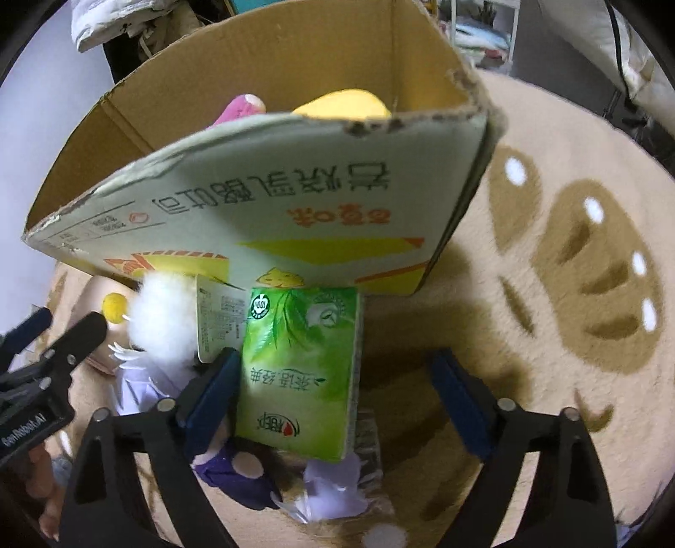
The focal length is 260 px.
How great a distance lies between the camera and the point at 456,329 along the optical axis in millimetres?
121

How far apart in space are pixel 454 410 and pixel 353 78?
194mm

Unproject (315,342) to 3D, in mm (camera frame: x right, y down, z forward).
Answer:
(-8, 25, 100)

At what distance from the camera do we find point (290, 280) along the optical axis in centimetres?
10.8

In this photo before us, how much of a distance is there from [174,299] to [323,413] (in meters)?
0.079

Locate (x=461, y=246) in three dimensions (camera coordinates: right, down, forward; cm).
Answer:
(7.1, -1.9, 13.5)

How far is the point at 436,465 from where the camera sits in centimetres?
10.0

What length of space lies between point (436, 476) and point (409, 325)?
8.4 centimetres

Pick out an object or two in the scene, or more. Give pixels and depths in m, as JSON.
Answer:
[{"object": "green plastic-wrapped tissue pack", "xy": [302, 371], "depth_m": 0.097}]

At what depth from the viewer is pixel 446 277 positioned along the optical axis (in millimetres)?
131

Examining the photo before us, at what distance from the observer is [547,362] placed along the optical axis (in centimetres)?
10.3

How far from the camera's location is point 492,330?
0.384ft

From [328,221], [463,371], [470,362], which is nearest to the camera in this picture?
[328,221]

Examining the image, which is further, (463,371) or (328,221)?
(463,371)

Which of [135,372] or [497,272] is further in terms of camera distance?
[497,272]

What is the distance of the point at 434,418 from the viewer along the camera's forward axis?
10.9cm

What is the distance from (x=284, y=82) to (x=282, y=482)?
24.9 centimetres

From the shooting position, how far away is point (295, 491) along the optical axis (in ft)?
0.347
